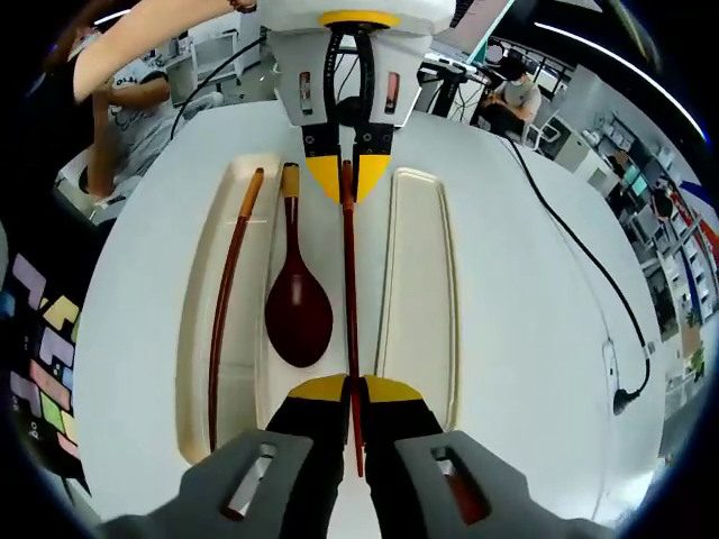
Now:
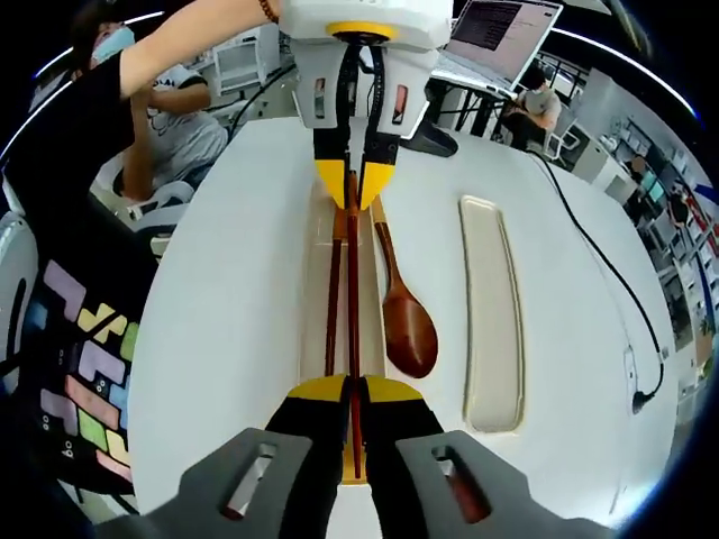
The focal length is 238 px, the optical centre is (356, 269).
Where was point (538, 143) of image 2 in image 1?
[516, 134]
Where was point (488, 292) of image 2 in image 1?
[413, 272]
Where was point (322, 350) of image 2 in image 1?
[215, 329]
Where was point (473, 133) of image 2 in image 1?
[435, 113]
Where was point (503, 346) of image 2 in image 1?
[430, 336]
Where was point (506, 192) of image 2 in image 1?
[456, 168]
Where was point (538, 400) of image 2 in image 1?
[481, 404]
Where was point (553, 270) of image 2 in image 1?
[509, 250]
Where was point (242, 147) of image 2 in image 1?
[188, 137]
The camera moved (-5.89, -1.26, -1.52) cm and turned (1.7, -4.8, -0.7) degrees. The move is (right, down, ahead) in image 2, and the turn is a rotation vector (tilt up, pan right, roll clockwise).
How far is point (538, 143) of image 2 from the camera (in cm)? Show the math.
In image 1: (516, 134)
Lens distortion: too large to triangulate
Depth by eye ≈ 125.3 cm
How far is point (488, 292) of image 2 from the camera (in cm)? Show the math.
In image 1: (413, 272)
Lens distortion: too large to triangulate
Depth by eye ≈ 18.7 cm
